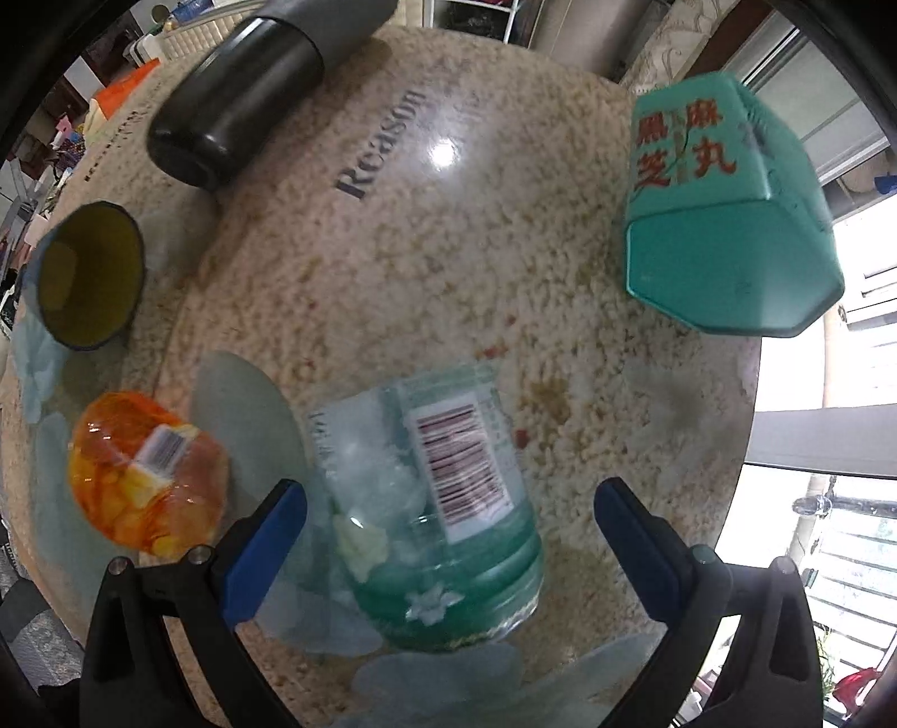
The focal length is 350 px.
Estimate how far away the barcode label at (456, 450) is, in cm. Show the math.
Physical span ≈ 3.2 cm
Edges: (440, 402), (483, 530)
Span in the image = √((483 - 440)² + (530 - 402)²) = 135 px
Distance = focal length · physical span / span in the image = 350 · 3.2 / 135 = 8.3 cm
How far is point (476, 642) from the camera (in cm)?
7.3
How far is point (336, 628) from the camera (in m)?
0.13
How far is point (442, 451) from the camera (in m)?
0.08
